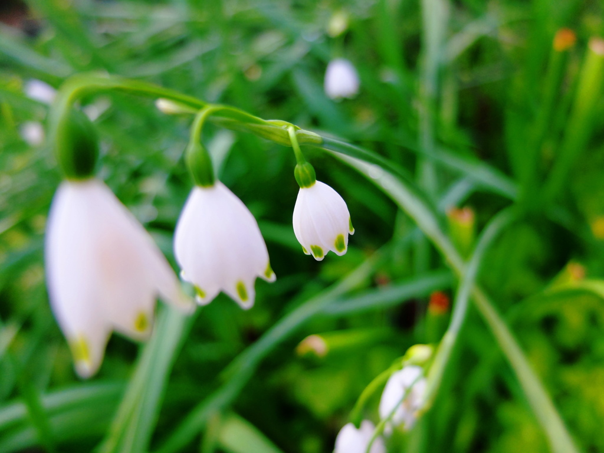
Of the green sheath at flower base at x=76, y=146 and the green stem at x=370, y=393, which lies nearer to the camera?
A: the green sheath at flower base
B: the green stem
A
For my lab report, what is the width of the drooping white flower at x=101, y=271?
1.4 cm.
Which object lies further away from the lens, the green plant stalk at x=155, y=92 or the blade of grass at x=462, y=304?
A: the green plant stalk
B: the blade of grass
B
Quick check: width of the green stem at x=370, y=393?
0.2 cm.
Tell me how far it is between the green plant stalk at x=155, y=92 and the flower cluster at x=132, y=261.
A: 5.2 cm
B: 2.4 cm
B
